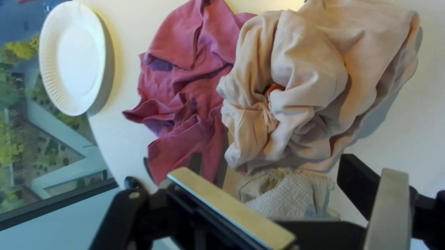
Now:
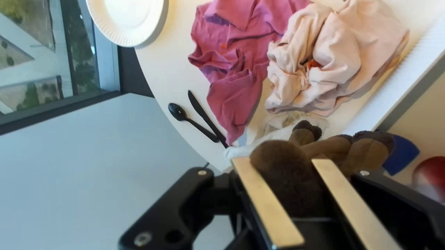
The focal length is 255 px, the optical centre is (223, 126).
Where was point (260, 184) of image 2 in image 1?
moved
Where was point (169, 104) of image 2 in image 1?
[126, 178]
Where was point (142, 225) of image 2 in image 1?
on the gripper
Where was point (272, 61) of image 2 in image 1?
[224, 100]
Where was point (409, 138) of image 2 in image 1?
out of view
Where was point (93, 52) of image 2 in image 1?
hidden
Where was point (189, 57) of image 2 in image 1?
[125, 112]
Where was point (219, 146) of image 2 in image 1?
hidden
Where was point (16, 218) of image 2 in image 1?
out of view
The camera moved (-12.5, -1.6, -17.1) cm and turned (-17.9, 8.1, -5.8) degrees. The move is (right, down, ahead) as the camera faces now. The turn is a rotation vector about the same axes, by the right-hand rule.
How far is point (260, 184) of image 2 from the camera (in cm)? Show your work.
Same point in image 1: it moved, so can't triangulate
Depth by eye ≈ 10.9 cm
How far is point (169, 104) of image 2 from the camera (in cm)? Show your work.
Same point in image 1: (126, 178)
Lens distortion: small
Without the rotation = (126, 178) rotated by (17.9, -8.1, 5.8) degrees = (82, 86)
Parallax in x = 82 − 169 = -87 px
Pixels from centre = 82 − 223 = -141 px
Depth = (focal length × move right − pixels from centre × move ahead) ÷ parallax = (255 × (-12.5) − (-141) × (-17.1)) ÷ (-87) = (-3187.5 − 2411.1) ÷ (-87) = -5598.6 ÷ (-87) = 64.4 cm
